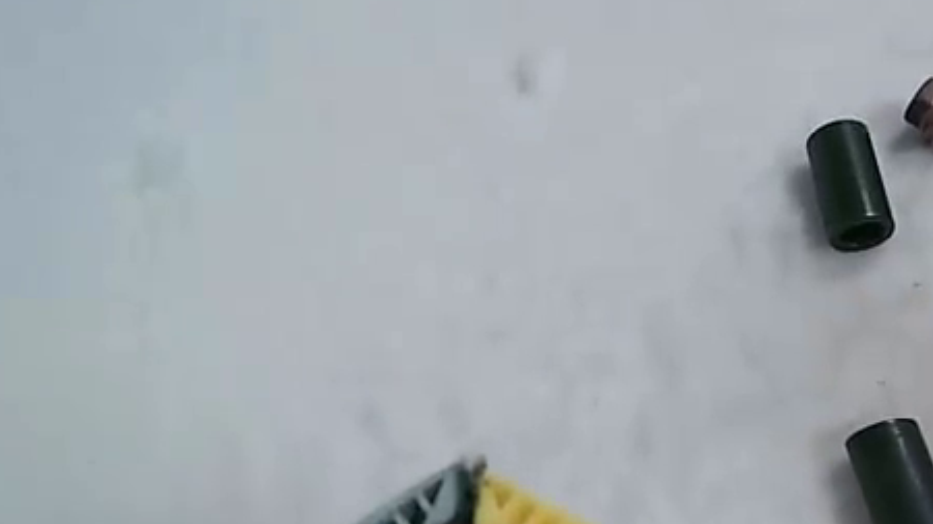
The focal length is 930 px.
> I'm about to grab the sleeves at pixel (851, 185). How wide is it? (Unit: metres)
0.019 metres
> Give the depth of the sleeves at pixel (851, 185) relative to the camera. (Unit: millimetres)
263 millimetres
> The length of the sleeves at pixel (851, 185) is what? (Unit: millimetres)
38 millimetres
